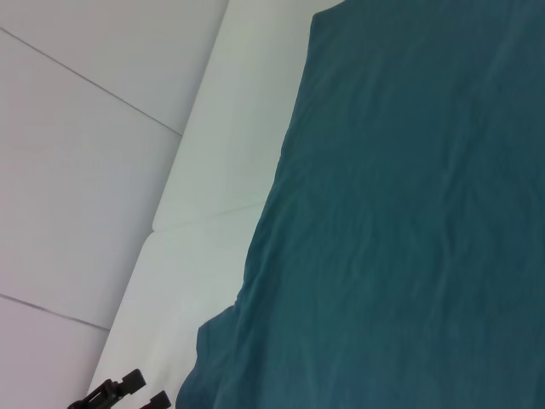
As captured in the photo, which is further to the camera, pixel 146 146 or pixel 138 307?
pixel 146 146

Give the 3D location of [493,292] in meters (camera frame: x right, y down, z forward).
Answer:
(0.149, 0.060, 0.361)

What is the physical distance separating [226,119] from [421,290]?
20.84 inches

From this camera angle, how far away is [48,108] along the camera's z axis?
0.87 m

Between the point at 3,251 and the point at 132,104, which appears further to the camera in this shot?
the point at 132,104

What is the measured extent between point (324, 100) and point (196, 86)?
1.532 feet

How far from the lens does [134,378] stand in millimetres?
579

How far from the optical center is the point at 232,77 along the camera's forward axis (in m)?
0.92

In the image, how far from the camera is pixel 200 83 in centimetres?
104.2

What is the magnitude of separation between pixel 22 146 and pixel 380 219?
0.63 m

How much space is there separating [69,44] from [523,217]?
0.80 metres

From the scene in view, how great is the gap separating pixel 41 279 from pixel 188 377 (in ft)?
1.20

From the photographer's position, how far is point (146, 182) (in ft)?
3.12

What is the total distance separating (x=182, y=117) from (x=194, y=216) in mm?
295

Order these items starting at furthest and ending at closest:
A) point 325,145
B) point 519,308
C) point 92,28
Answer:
1. point 92,28
2. point 325,145
3. point 519,308

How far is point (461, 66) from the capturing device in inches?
18.98

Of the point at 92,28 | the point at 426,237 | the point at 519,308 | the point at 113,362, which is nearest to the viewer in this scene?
the point at 519,308

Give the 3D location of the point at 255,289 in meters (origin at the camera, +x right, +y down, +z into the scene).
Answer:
(-0.025, 0.092, 0.568)

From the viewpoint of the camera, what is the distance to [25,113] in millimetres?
842

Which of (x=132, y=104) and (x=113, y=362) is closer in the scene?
(x=113, y=362)

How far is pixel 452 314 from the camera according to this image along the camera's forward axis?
378 millimetres

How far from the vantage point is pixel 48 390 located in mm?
821

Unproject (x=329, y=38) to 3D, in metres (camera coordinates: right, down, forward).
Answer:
(0.069, -0.225, 0.697)
